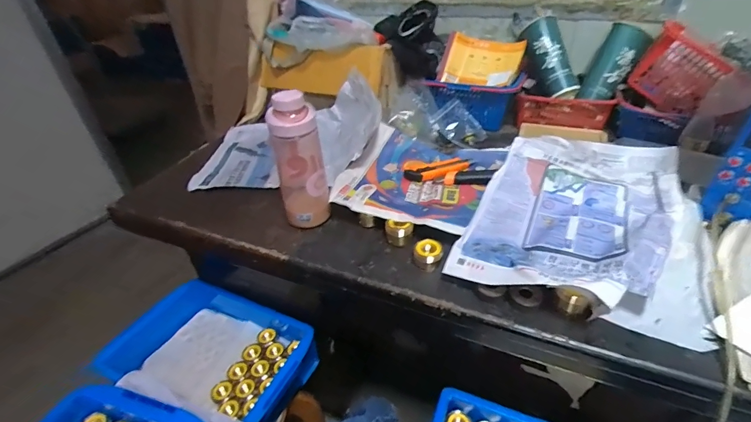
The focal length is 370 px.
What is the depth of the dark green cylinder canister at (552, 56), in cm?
80.1
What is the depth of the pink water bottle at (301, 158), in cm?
57.4
